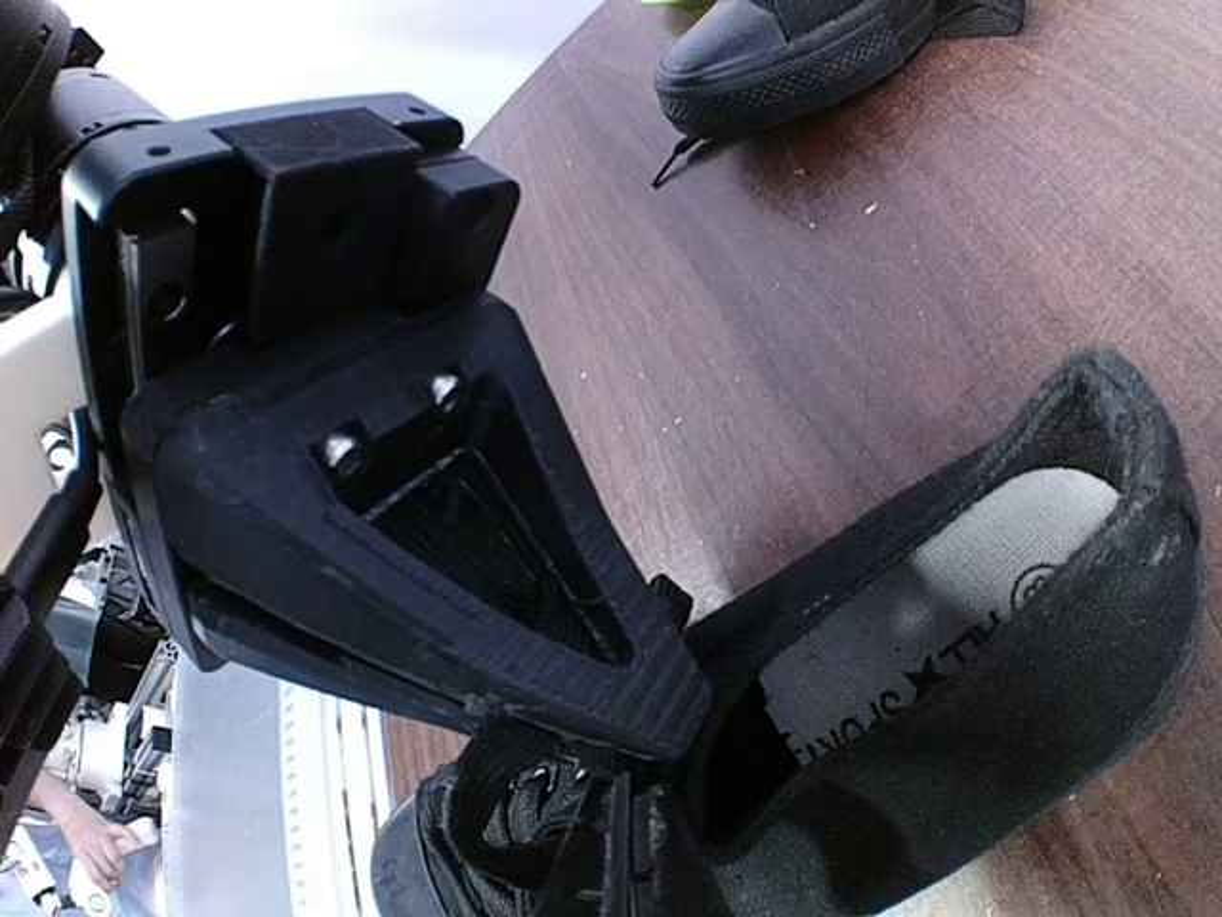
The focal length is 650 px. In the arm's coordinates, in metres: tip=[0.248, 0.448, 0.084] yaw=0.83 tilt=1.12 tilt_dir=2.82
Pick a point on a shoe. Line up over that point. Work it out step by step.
Shoe: pixel (1007, 677)
Spot straight below the gripper: (714, 799)
Offset right in the image ≈ 0.058 m
Offset up in the image ≈ 0.009 m
Image right, in the arm's axes = (cos(yaw), sin(yaw)) = (cos(0.83), sin(0.83)) = (0.675, 0.738)
Image up, in the arm's axes = (-sin(yaw), cos(yaw)) = (-0.738, 0.675)
Move = offset right × image right + offset up × image up = 0.058 × (0.675, 0.738) + 0.009 × (-0.738, 0.675) = (0.033, 0.049) m
New position = tip + move = (0.248, 0.448) + (0.033, 0.049) = (0.281, 0.497) m
Length of the move = √(0.033² + 0.049²) = 0.059 m
Lined up to begin with (within 0.02 m)? 0.059 ≥ 0.02, so no
